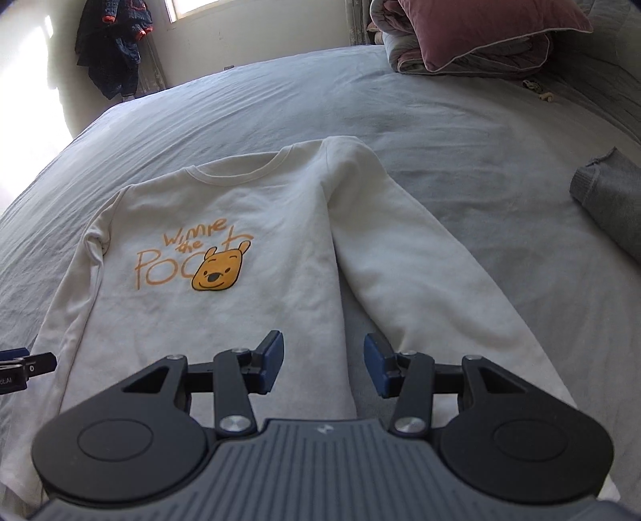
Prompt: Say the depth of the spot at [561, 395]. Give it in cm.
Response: 12.8 centimetres

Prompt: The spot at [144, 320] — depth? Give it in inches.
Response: 8.6 inches

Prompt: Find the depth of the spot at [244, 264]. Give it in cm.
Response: 24.2 centimetres

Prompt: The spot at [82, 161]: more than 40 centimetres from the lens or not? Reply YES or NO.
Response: YES

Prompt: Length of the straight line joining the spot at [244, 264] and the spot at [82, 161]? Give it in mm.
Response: 886 millimetres

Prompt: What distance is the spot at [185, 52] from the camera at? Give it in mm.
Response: 1780 millimetres

